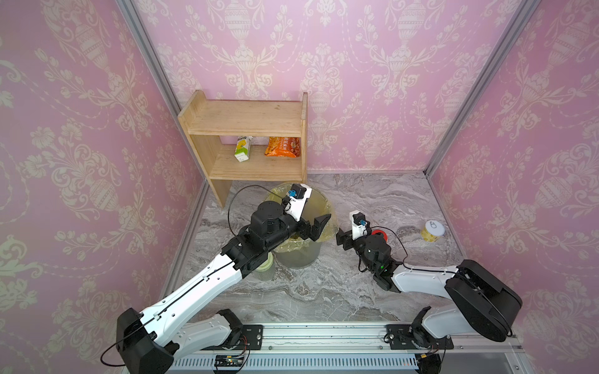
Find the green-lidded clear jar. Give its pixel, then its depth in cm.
(266, 271), 76.3 cm
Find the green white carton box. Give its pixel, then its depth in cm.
(242, 153), 94.1 cm
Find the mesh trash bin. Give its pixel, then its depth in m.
(297, 251), 0.676 m
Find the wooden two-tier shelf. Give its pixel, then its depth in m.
(217, 161), 0.979 m
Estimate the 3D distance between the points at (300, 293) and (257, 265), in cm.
38.7
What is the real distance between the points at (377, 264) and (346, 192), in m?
0.532
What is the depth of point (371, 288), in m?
0.856
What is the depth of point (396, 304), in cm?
82.0
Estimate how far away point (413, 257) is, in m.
0.931
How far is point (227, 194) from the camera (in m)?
1.136
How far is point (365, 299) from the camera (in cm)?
83.2
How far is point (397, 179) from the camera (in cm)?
120.0
